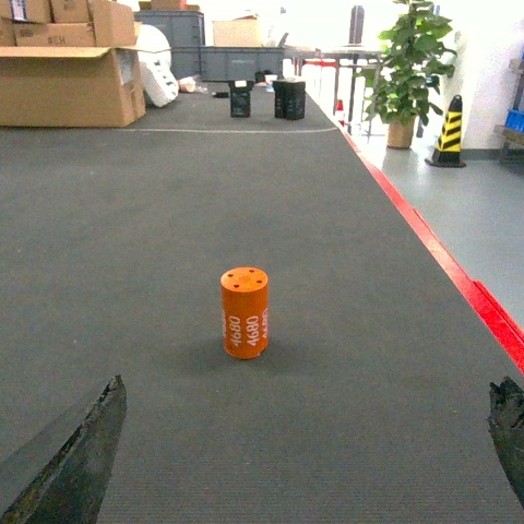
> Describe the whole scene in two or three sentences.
An orange cylinder marked 4680 stands upright on a wide, dark grey surface, with the dark tips of a gripper showing at the lower left and right edges. Farther back are cardboard boxes, grey bins and a couple of small black containers. A red stripe runs along the right side of the dark surface, and beyond it are a leafy potted plant and a black-and-yellow striped cone on a grey floor.
> what's the side-to-side gap from the fingers to the spot at column 243, row 312
I need it in inches.
For the spot at column 243, row 312: 1.2 in left.
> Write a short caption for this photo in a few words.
Orange 4680 cylinder standing on a dark surface
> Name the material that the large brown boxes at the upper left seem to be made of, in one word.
Cardboard
> How far forward must the end effector still travel before its fingertips come level with the spot at column 243, row 312 in inches?
Something like 9.9 in.
